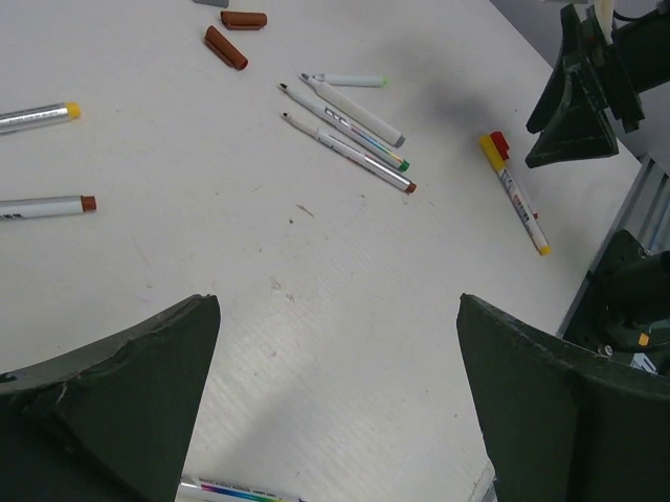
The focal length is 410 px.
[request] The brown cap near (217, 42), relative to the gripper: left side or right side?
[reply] left
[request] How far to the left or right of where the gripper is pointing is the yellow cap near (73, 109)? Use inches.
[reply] left by 7.0 inches
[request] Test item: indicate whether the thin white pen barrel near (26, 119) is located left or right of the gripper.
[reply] left
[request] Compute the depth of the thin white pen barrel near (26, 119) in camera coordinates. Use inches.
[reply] 10.2 inches
